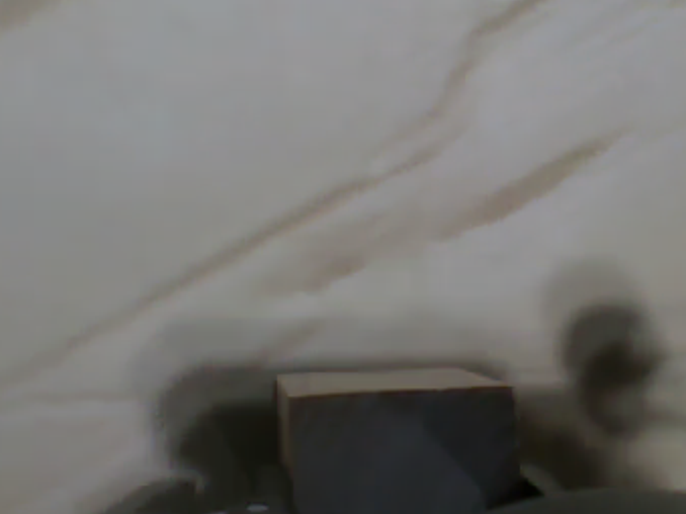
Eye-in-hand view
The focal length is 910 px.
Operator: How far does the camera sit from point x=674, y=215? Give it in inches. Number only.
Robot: 10.7
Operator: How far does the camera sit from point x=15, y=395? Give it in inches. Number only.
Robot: 9.5
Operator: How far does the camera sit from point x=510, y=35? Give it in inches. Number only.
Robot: 10.4
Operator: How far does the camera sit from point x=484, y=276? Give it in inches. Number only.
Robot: 10.4
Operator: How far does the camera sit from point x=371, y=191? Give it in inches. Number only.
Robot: 10.1
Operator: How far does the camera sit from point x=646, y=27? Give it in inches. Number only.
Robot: 10.6
